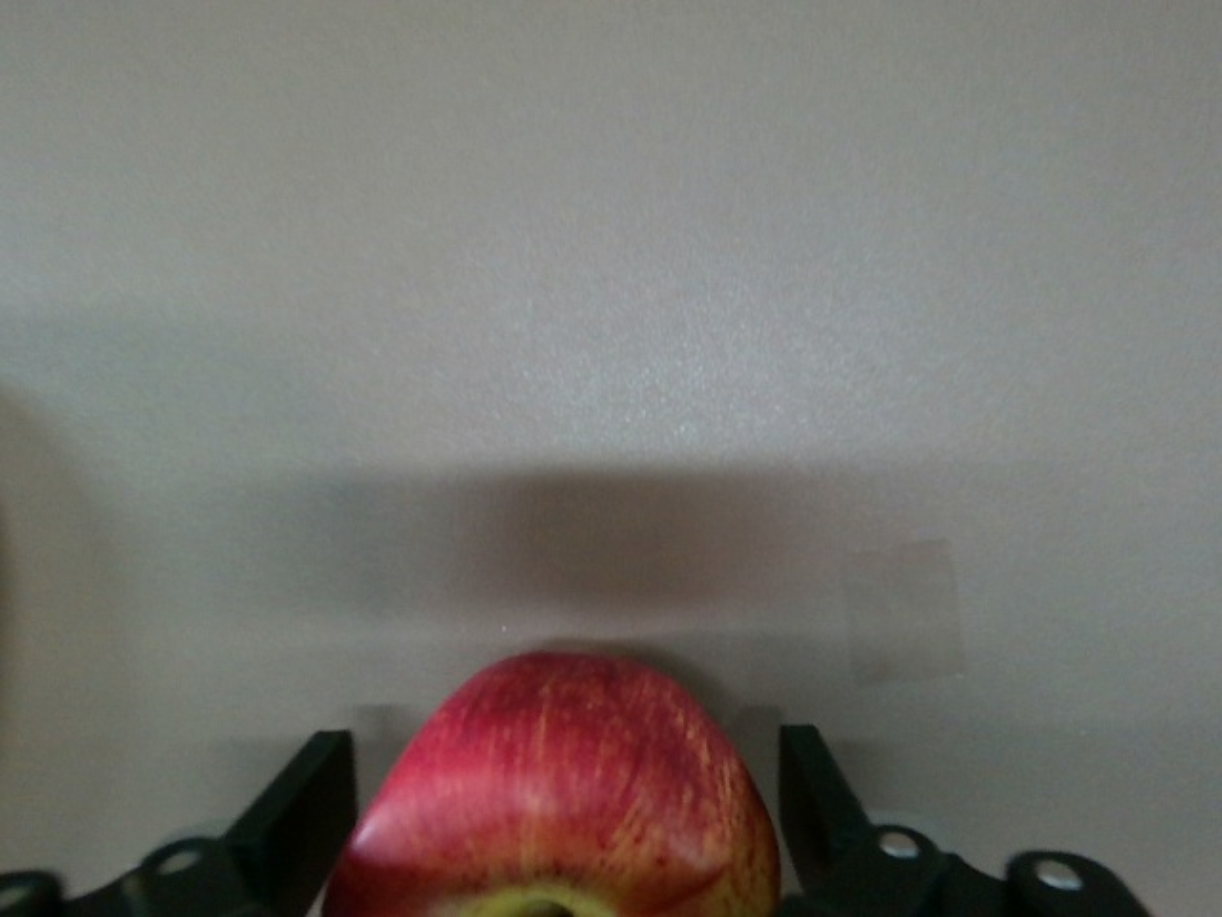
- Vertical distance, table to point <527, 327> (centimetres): 0.0
